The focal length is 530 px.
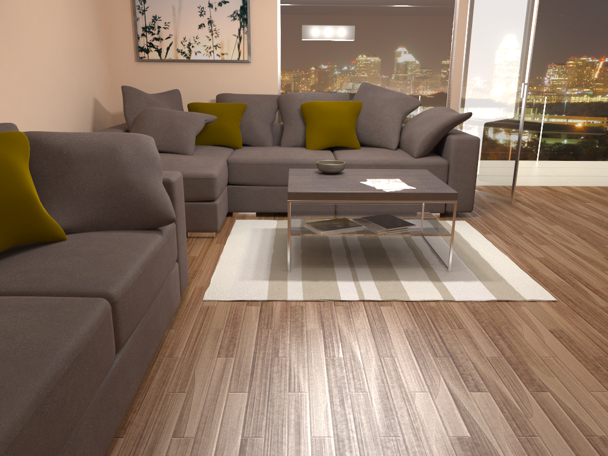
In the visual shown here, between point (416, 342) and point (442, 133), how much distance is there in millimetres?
2716

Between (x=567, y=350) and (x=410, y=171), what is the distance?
6.30ft

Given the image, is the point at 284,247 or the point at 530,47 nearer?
the point at 284,247

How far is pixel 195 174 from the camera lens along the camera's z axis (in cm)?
413

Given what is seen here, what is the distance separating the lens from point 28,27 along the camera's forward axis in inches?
162

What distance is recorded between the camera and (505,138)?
5526 millimetres

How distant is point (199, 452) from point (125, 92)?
4100 mm

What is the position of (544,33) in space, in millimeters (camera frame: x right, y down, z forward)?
(4201, -3402, 9211)

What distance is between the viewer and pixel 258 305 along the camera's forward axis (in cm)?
306

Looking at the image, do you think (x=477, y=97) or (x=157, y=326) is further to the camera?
(x=477, y=97)

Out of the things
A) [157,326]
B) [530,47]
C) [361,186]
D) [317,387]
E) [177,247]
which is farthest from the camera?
[530,47]

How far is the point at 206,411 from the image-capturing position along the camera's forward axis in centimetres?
211

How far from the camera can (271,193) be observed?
4835mm

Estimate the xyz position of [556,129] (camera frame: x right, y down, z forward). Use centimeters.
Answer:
(457, -178, 955)

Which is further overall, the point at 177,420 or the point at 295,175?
the point at 295,175

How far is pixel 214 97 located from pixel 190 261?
283cm

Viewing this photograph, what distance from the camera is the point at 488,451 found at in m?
1.90

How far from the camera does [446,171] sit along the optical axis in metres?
4.80

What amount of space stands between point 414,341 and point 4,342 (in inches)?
73.2

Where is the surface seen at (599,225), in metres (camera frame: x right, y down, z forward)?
(2.66, -0.02, 4.74)

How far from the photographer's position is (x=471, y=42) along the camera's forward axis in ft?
19.0

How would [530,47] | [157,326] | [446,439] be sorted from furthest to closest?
[530,47] → [157,326] → [446,439]

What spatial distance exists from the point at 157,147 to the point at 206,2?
2.00 meters
